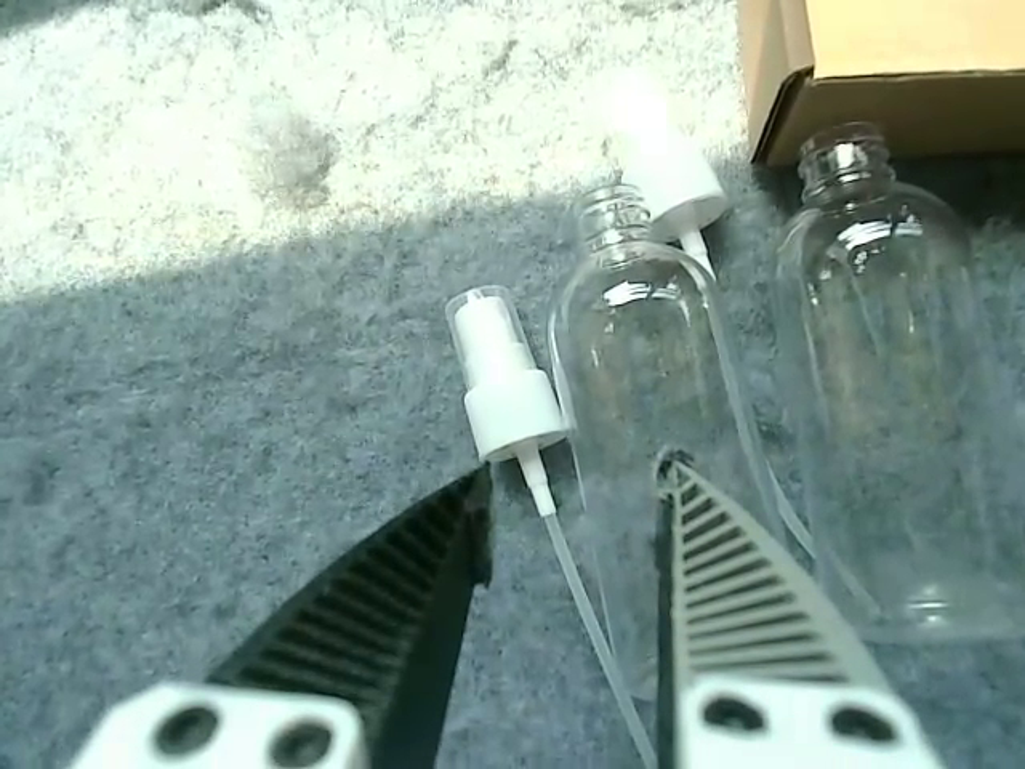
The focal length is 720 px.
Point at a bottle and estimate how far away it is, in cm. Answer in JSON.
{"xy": [899, 404], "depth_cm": 17.6}
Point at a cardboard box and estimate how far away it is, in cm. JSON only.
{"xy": [931, 71], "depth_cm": 14.6}
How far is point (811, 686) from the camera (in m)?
0.081
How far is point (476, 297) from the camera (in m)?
0.182
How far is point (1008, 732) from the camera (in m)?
0.162
